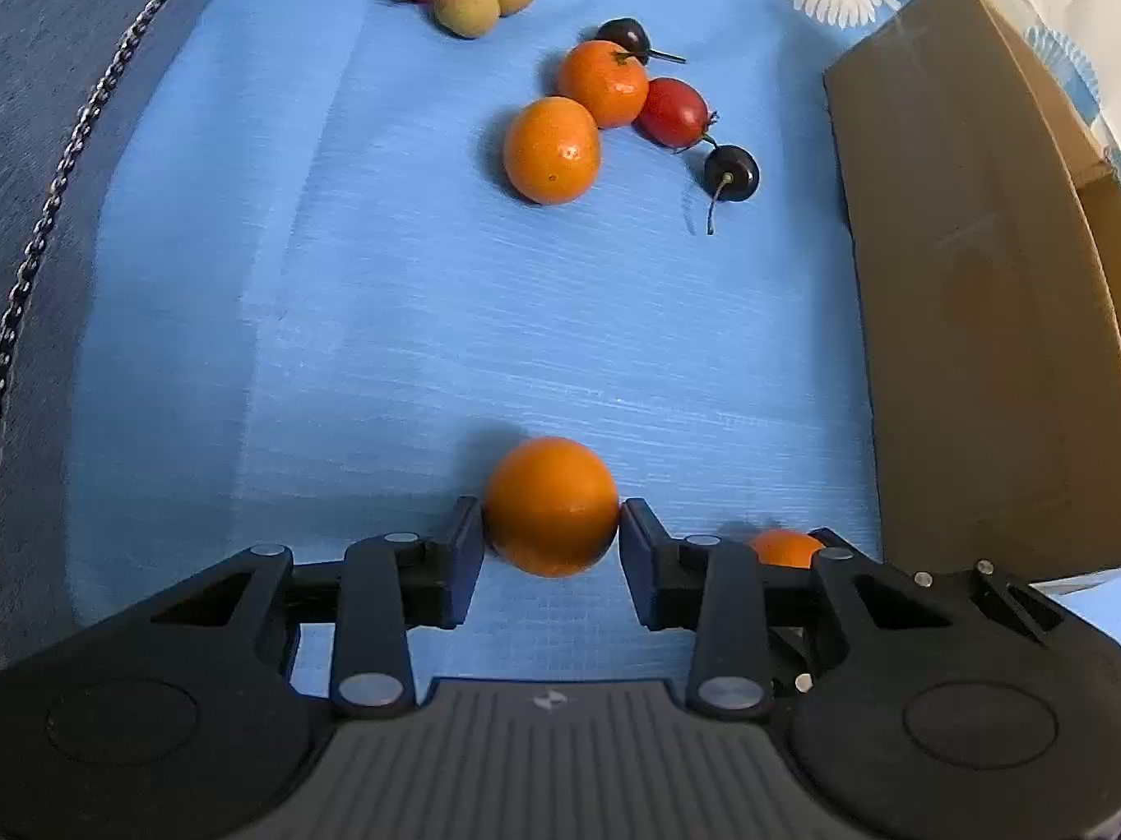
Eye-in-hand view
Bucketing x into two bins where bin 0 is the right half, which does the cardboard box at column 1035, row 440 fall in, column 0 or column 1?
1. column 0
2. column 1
1. column 0
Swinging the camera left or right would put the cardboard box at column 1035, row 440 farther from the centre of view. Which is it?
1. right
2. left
2. left
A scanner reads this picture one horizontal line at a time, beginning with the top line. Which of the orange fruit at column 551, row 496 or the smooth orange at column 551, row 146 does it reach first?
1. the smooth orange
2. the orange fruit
1. the smooth orange
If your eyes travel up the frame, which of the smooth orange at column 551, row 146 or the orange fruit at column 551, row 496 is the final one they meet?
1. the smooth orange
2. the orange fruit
1. the smooth orange
